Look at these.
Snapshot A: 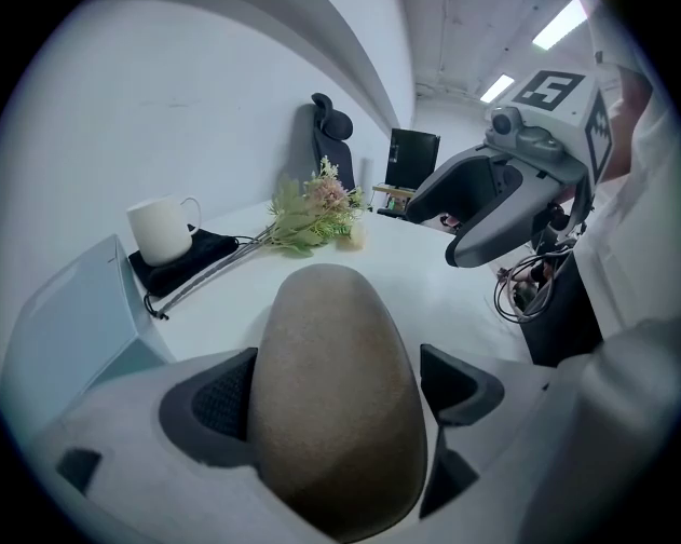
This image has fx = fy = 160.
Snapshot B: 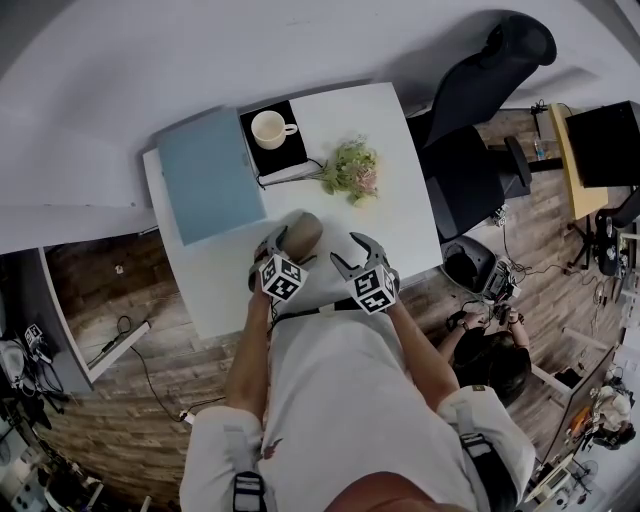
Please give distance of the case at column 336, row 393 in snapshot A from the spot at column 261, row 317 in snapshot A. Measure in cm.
10.9 centimeters
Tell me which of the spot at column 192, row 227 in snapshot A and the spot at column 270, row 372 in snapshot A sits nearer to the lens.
the spot at column 270, row 372 in snapshot A
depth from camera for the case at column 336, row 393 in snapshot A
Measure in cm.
5.2 centimeters
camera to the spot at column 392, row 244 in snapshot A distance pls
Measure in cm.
28.4 centimeters
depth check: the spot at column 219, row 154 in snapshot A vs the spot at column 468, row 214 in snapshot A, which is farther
the spot at column 219, row 154 in snapshot A
